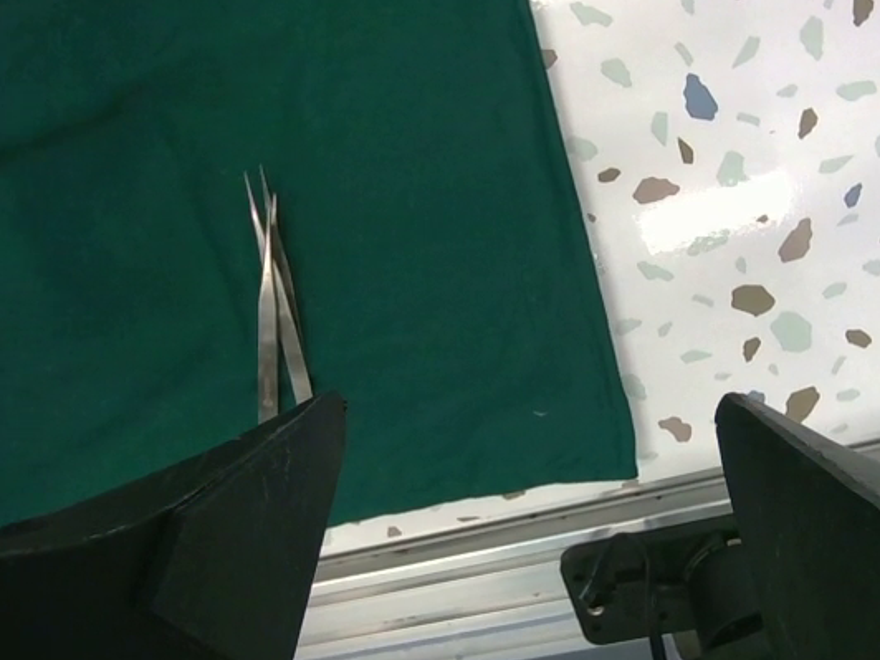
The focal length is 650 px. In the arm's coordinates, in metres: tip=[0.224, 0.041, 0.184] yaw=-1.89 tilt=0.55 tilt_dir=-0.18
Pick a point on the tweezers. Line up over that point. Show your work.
Tweezers: at (278, 311)
Going straight down, the gripper lands at: (563, 250)
Gap right in the image ≈ -0.144 m
Gap up in the image ≈ -0.033 m
Image right, in the arm's axes = (cos(yaw), sin(yaw)) = (cos(-1.89), sin(-1.89)) = (-0.314, -0.949)
Image up, in the arm's axes = (-sin(yaw), cos(yaw)) = (0.949, -0.314)
Move = gap right × image right + gap up × image up = -0.144 × (-0.314, -0.949) + (-0.033) × (0.949, -0.314) = (0.014, 0.147) m
Target = tip + move = (0.224, 0.041) + (0.014, 0.147) = (0.238, 0.188) m
Distance to move = √(0.014² + 0.147²) = 0.148 m
Lined up already (within 0.02 m)? 0.148 ≥ 0.02, so no
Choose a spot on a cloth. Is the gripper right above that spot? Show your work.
Cloth: at (359, 60)
Going straight down, the gripper lands at: (563, 250)
Gap right in the image ≈ -0.091 m
Gap up in the image ≈ 0.086 m
Image right, in the arm's axes = (cos(yaw), sin(yaw)) = (cos(-1.89), sin(-1.89)) = (-0.314, -0.949)
Image up, in the arm's axes = (-sin(yaw), cos(yaw)) = (0.949, -0.314)
Move = gap right × image right + gap up × image up = -0.091 × (-0.314, -0.949) + 0.086 × (0.949, -0.314) = (0.110, 0.059) m
Target = tip + move = (0.224, 0.041) + (0.110, 0.059) = (0.334, 0.100) m
Distance to move = √(0.110² + 0.059²) = 0.125 m
Lined up (within 0.02 m)? 0.125 ≥ 0.02, so no
